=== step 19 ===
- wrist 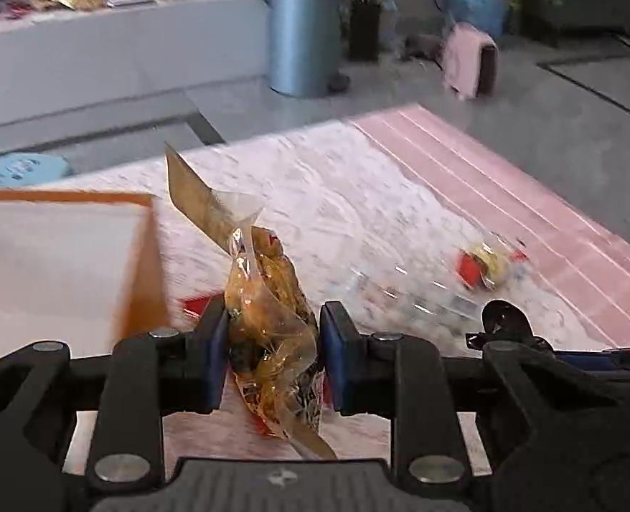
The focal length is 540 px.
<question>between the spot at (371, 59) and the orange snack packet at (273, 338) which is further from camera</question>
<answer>the spot at (371, 59)</answer>
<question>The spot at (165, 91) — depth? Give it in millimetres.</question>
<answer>approx. 1653 millimetres</answer>
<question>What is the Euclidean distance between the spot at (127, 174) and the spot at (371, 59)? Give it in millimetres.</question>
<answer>approx. 1681 millimetres</answer>
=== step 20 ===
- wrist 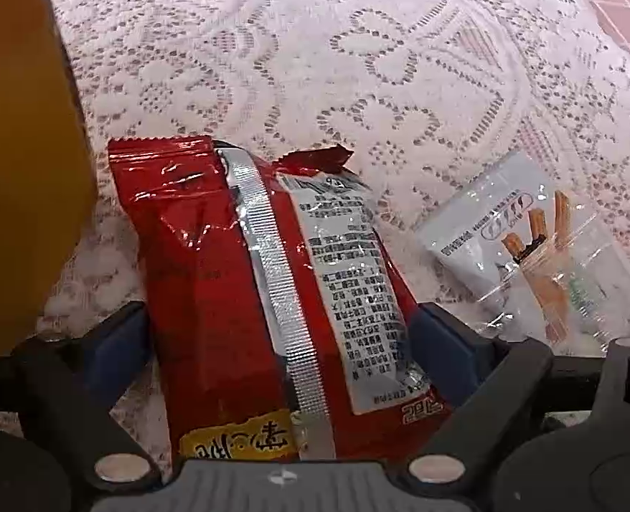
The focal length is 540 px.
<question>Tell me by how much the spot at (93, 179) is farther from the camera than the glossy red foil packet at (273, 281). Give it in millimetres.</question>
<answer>approx. 24 millimetres</answer>
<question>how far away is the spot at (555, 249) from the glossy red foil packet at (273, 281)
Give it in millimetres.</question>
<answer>approx. 104 millimetres</answer>
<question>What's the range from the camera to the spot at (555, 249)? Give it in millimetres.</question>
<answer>approx. 181 millimetres</answer>
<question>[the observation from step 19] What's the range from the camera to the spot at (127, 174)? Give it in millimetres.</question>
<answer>approx. 533 millimetres</answer>
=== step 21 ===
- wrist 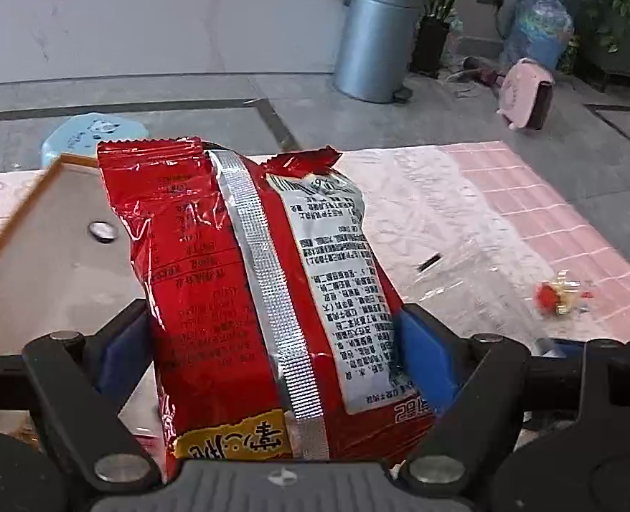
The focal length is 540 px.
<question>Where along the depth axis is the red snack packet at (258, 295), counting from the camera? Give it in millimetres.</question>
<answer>approx. 133 millimetres</answer>
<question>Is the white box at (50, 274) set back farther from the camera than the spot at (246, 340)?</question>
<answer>yep</answer>
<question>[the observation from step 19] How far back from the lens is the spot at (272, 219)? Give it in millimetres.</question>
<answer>approx. 490 millimetres</answer>
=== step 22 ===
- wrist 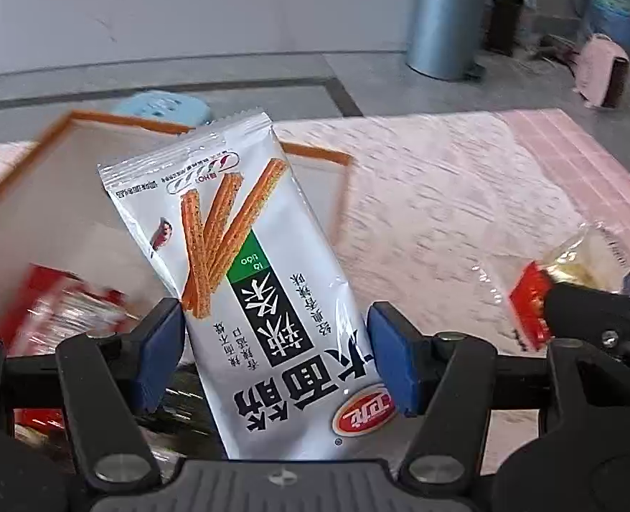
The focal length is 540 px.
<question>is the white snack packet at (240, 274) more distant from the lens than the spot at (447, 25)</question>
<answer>nope</answer>
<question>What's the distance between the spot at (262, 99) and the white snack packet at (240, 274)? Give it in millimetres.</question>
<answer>approx. 1378 millimetres</answer>
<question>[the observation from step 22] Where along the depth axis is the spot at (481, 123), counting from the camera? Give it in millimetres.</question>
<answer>approx. 637 millimetres</answer>
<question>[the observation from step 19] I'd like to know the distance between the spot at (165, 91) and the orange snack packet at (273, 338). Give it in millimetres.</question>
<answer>approx. 1685 millimetres</answer>
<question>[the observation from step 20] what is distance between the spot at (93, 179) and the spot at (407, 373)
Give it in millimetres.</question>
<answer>approx. 120 millimetres</answer>
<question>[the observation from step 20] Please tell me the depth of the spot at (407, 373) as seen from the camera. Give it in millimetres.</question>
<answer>approx. 143 millimetres</answer>
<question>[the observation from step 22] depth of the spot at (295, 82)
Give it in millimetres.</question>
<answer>approx. 1549 millimetres</answer>
